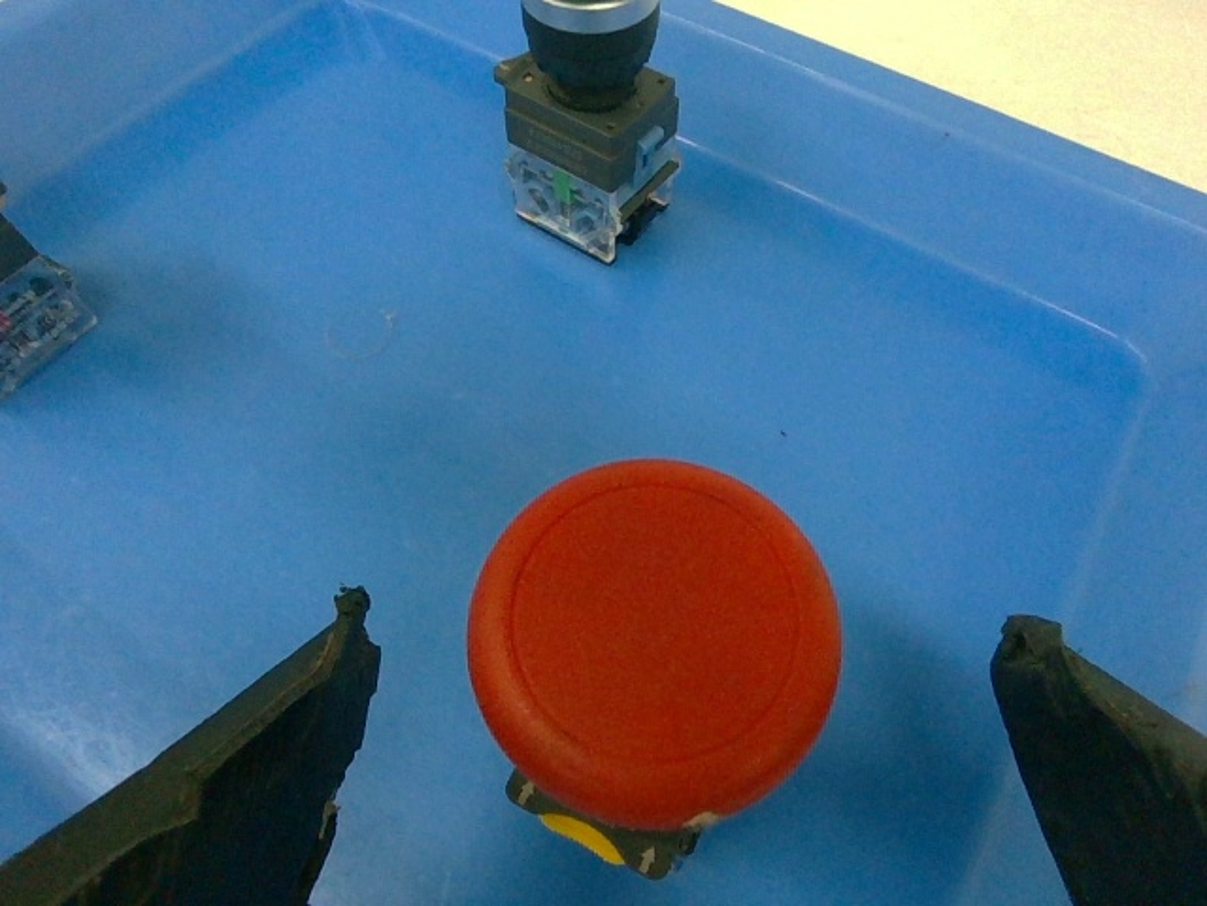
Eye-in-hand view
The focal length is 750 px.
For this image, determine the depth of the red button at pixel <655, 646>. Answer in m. The depth is 0.077 meters.
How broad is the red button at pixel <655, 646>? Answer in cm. About 3.8 centimeters across.
